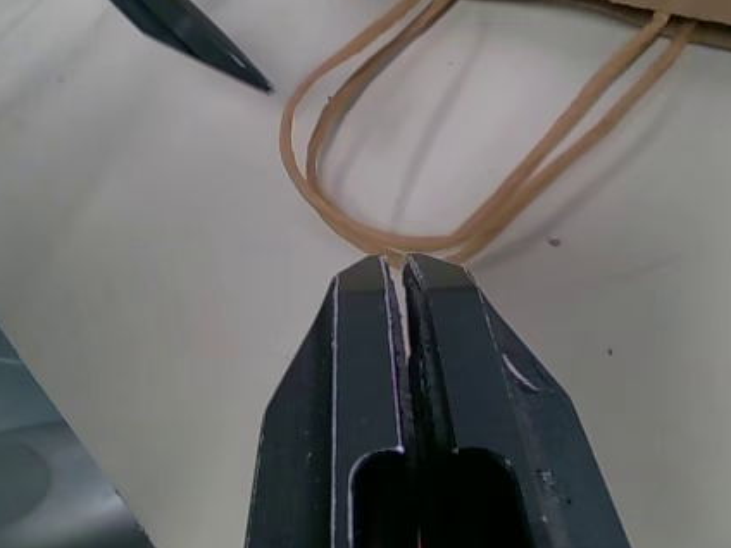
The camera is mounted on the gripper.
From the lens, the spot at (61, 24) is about 0.280 meters away.
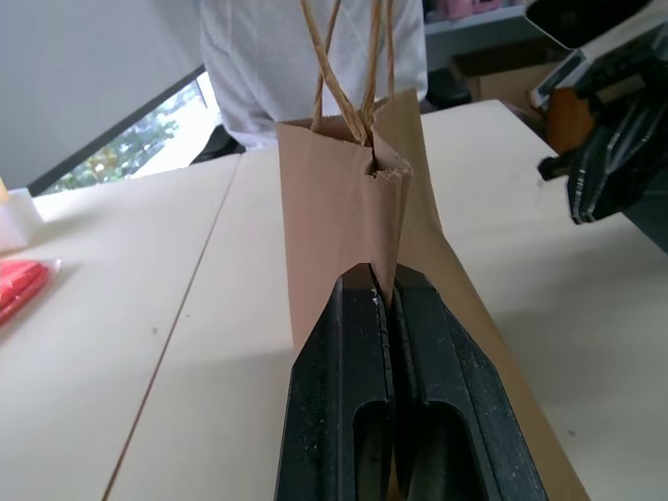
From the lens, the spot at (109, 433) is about 0.267 meters away.
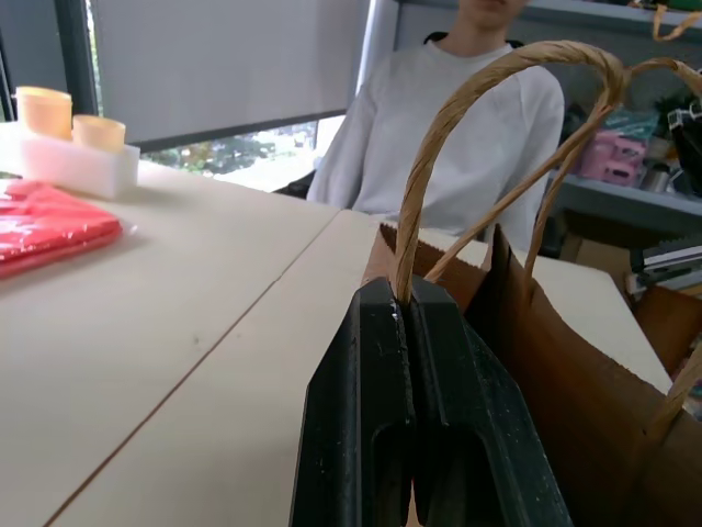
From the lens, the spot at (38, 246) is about 0.381 meters away.
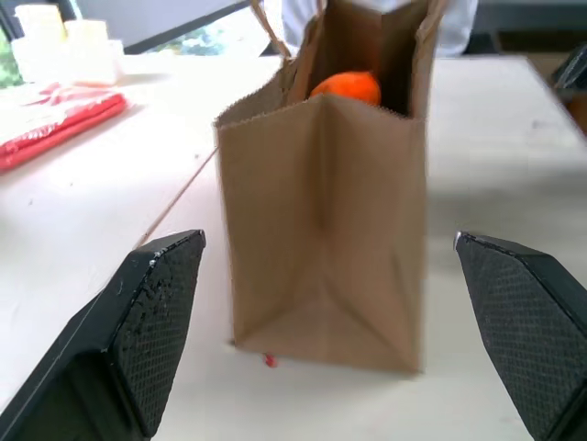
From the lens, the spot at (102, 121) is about 0.473 meters away.
